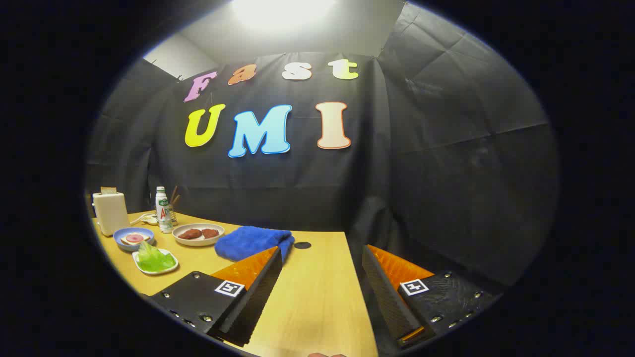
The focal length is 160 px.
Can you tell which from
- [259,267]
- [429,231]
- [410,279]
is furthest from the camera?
[429,231]

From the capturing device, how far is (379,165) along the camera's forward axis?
0.632m

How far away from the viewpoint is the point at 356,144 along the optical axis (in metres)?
0.638

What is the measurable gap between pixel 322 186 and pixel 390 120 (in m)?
0.427

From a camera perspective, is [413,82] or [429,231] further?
[429,231]

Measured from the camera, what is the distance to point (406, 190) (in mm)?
591

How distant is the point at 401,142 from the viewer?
0.551m

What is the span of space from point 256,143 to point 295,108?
0.867 ft

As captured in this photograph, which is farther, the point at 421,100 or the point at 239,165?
the point at 239,165

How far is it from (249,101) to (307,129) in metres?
0.402

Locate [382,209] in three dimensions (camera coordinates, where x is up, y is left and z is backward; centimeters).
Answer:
(-14.6, -26.8, -66.2)

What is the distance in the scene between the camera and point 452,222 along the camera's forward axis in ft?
1.443

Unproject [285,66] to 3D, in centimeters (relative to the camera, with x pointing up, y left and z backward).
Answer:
(68.0, 18.9, -59.6)

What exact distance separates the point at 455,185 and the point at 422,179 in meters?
0.148

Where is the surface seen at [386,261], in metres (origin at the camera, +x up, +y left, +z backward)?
(-0.070, -0.049, -0.100)

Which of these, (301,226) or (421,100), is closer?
(421,100)

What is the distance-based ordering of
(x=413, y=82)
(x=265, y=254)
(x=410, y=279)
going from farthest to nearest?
(x=413, y=82) > (x=265, y=254) > (x=410, y=279)

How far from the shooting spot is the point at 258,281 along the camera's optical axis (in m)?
0.073

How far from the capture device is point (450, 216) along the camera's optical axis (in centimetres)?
44.7

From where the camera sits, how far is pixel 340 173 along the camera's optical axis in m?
0.666

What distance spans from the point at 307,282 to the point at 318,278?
0.097 feet

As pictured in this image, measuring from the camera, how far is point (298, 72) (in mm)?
595

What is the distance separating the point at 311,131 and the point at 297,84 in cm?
29.9
